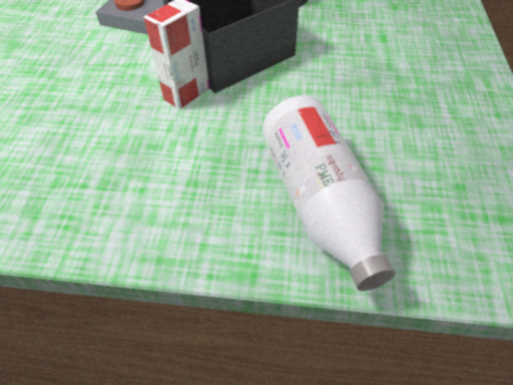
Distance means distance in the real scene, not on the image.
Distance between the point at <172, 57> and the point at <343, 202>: 23.4 centimeters
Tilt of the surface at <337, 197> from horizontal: 18°
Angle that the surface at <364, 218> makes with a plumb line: 59°
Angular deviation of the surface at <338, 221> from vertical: 47°
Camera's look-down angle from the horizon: 52°
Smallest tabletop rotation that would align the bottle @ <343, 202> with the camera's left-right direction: 73°
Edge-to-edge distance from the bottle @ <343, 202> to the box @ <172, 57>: 11.4 centimeters
